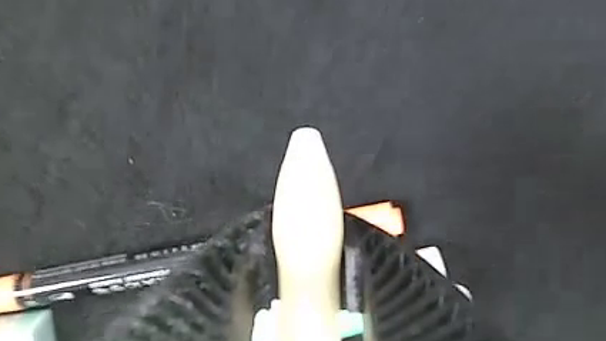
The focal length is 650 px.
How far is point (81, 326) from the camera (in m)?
0.196
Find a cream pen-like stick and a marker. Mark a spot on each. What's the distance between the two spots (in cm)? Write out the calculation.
Cream pen-like stick: at (305, 203), depth ~ 12.4 cm
Marker: at (141, 268), depth ~ 18.6 cm
Difference in the image plane ~ 5.6 cm
Depth difference = 18.6 - 12.4 = 6.2 cm
Distance = sqrt(difference in the image plane**2 + depth difference**2) = sqrt(5.6**2 + 6.2**2) = 8.4 cm
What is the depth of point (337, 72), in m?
0.186
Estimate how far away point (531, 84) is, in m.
0.185
